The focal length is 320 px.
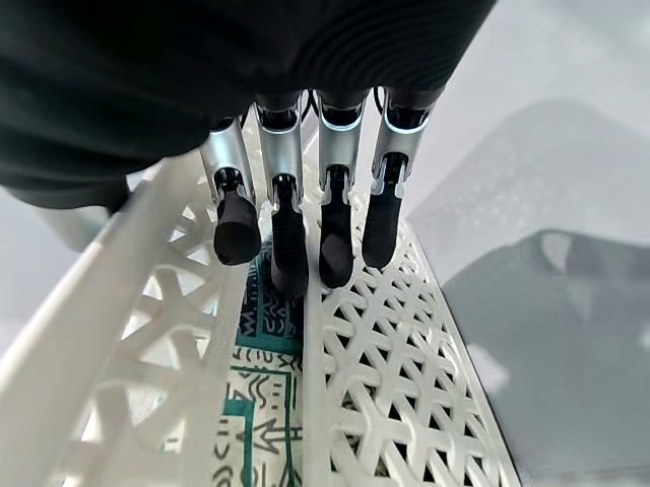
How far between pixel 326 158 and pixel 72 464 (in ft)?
0.369

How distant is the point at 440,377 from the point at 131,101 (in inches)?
5.92

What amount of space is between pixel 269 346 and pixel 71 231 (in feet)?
0.201

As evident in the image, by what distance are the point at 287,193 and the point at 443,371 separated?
0.110 m

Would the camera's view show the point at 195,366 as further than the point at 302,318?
No

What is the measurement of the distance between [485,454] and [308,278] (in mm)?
107

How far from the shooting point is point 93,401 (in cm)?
6.3

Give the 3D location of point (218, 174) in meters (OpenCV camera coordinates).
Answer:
(-0.027, -0.026, 0.098)

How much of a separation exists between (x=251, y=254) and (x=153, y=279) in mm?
27

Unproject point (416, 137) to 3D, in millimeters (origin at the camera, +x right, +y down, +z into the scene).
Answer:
(37, -41, 110)

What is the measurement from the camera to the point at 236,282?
10.0 centimetres

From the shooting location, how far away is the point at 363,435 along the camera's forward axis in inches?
3.75

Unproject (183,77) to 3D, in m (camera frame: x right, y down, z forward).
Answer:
(-0.018, -0.026, 0.047)

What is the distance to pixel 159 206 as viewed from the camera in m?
0.096

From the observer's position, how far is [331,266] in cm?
11.6

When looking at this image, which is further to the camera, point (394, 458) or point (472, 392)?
point (472, 392)

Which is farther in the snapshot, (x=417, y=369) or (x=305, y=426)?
(x=417, y=369)

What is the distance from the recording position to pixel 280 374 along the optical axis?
9.7cm

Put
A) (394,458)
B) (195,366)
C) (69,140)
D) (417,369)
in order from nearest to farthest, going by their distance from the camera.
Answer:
(69,140)
(195,366)
(394,458)
(417,369)

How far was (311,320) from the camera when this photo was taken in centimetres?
10.7

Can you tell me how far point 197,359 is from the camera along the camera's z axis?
7.6 cm

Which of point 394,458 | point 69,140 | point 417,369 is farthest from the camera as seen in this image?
point 417,369

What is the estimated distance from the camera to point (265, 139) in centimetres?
10.6
